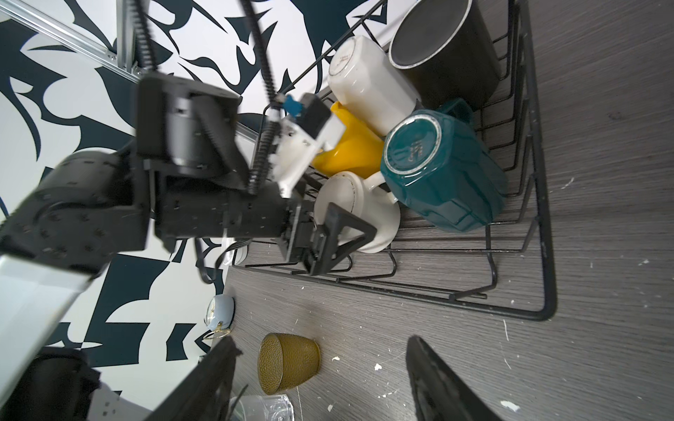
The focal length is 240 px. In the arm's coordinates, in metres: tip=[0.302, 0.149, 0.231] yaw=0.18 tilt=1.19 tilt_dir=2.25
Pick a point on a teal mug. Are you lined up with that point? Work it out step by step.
Teal mug: at (443, 176)
Where the gripper would land if lowered straight down: (496, 344)
Offset right in the picture ≈ 0.035 m (measured parallel to the ground, though from here the point appears left of the landing spot)
Offset up in the picture ≈ 0.102 m
Picture right, in the arm's axes = (cos(yaw), sin(yaw)) = (cos(0.18), sin(0.18)) = (0.984, 0.179)
Picture up, in the arm's axes = (-sin(yaw), cos(yaw)) = (-0.179, 0.984)
Move = offset right × picture right + offset up × picture up = 0.035 × (0.984, 0.179) + 0.102 × (-0.179, 0.984) = (0.016, 0.107) m
Goal = tip + move = (0.302, 0.149) + (0.016, 0.107) = (0.318, 0.256) m
Distance to move = √(0.016² + 0.107²) = 0.108 m
Lined up (within 0.02 m)? 0.108 ≥ 0.02, so no
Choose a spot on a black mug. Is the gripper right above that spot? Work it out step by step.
Black mug: at (443, 53)
Where the gripper would land if lowered straight down: (496, 344)
Offset right in the picture ≈ 0.061 m (measured parallel to the ground, though from here the point appears left of the landing spot)
Offset up in the picture ≈ 0.214 m
Picture right, in the arm's axes = (cos(yaw), sin(yaw)) = (cos(0.18), sin(0.18)) = (0.984, 0.179)
Picture up, in the arm's axes = (-sin(yaw), cos(yaw)) = (-0.179, 0.984)
Move = offset right × picture right + offset up × picture up = 0.061 × (0.984, 0.179) + 0.214 × (-0.179, 0.984) = (0.022, 0.221) m
Goal = tip + move = (0.302, 0.149) + (0.022, 0.221) = (0.324, 0.370) m
Distance to move = √(0.022² + 0.221²) = 0.222 m
Lined up (within 0.02 m)? 0.222 ≥ 0.02, so no
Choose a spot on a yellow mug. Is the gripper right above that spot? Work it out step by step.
Yellow mug: at (356, 154)
Where the gripper would land if lowered straight down: (496, 344)
Offset right in the picture ≈ -0.061 m
Offset up in the picture ≈ 0.197 m
Picture right, in the arm's axes = (cos(yaw), sin(yaw)) = (cos(0.18), sin(0.18)) = (0.984, 0.179)
Picture up, in the arm's axes = (-sin(yaw), cos(yaw)) = (-0.179, 0.984)
Move = offset right × picture right + offset up × picture up = -0.061 × (0.984, 0.179) + 0.197 × (-0.179, 0.984) = (-0.095, 0.183) m
Goal = tip + move = (0.302, 0.149) + (-0.095, 0.183) = (0.207, 0.332) m
Distance to move = √((-0.095)² + 0.183²) = 0.206 m
Lined up (within 0.02 m)? 0.206 ≥ 0.02, so no
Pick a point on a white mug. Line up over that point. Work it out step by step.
White mug: at (359, 195)
Where the gripper would land if lowered straight down: (496, 344)
Offset right in the picture ≈ -0.057 m
Offset up in the picture ≈ 0.136 m
Picture right, in the arm's axes = (cos(yaw), sin(yaw)) = (cos(0.18), sin(0.18)) = (0.984, 0.179)
Picture up, in the arm's axes = (-sin(yaw), cos(yaw)) = (-0.179, 0.984)
Move = offset right × picture right + offset up × picture up = -0.057 × (0.984, 0.179) + 0.136 × (-0.179, 0.984) = (-0.080, 0.124) m
Goal = tip + move = (0.302, 0.149) + (-0.080, 0.124) = (0.222, 0.273) m
Distance to move = √((-0.080)² + 0.124²) = 0.148 m
Lined up before the move (within 0.02 m)? 0.148 ≥ 0.02, so no
